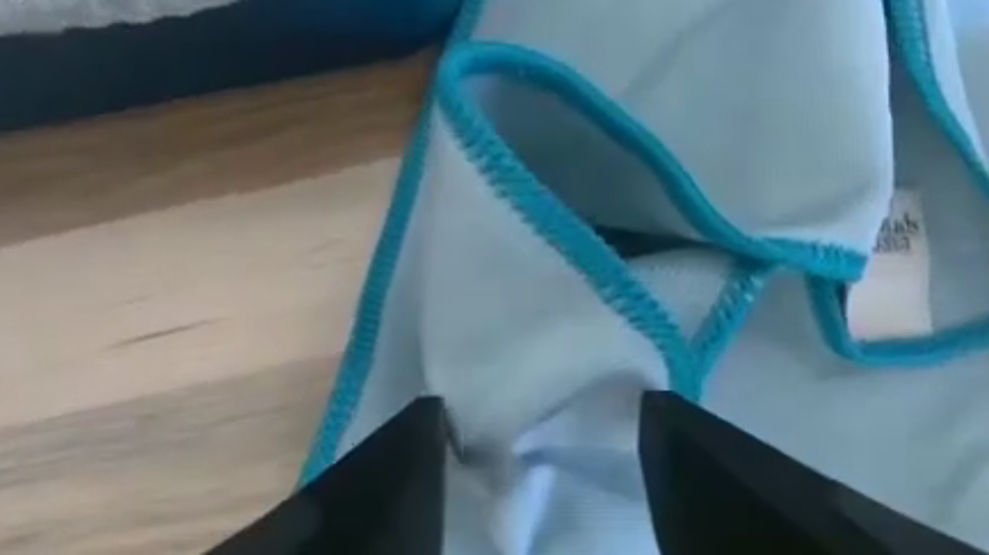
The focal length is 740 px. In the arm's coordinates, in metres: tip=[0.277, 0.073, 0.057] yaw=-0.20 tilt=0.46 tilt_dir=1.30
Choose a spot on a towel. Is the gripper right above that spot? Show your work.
Towel: pixel (800, 87)
Where the gripper would land: (533, 424)
Gap right in the image: about 0.060 m
Gap up in the image: about 0.067 m
Image right, in the arm's axes = (cos(yaw), sin(yaw)) = (cos(-0.20), sin(-0.20)) = (0.980, -0.199)
Image up, in the arm's axes = (-sin(yaw), cos(yaw)) = (0.199, 0.980)
Move = gap right * image right + gap up * image up = 0.060 * (0.980, -0.199) + 0.067 * (0.199, 0.980) = (0.072, 0.054) m
Target = tip + move = (0.277, 0.073) + (0.072, 0.054) = (0.349, 0.127) m
Distance to move = sqrt(0.072^2 + 0.054^2) = 0.090 m
Lined up (within 0.02 m)? 0.090 >= 0.02, so no
